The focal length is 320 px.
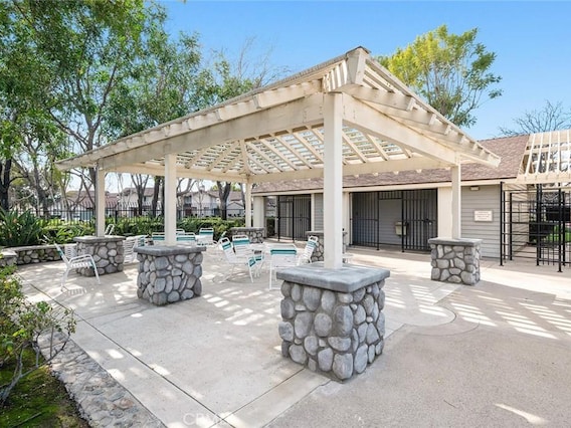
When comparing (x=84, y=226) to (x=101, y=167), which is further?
(x=84, y=226)

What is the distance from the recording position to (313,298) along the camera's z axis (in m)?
3.06

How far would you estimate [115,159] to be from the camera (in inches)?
275

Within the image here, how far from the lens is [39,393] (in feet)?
8.74

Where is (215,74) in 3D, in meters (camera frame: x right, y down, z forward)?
(-3.11, -6.24, 14.36)

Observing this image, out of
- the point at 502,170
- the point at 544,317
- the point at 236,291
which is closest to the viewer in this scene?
the point at 544,317

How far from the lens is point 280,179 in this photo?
10.1 metres

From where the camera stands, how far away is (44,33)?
307 inches

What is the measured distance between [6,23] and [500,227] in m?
13.0

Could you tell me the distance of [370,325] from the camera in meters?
3.14

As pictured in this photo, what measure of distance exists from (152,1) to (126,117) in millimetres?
3897

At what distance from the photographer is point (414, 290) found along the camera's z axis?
5965mm

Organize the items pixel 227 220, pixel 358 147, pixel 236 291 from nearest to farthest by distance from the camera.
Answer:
pixel 236 291
pixel 358 147
pixel 227 220

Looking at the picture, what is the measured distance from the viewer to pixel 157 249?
17.0 ft

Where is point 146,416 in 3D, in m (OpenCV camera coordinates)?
(-1.01, 1.47, 2.34)

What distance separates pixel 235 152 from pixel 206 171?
1.32 meters

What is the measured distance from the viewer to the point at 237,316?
4.50 m

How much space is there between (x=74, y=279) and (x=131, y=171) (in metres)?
2.71

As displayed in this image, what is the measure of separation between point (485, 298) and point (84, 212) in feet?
49.5

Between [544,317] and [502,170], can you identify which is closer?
[544,317]

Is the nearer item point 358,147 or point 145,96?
point 358,147

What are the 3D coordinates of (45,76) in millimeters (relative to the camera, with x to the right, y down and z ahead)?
(-6662, -3821, 9045)

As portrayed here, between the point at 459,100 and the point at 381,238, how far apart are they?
10.8 meters
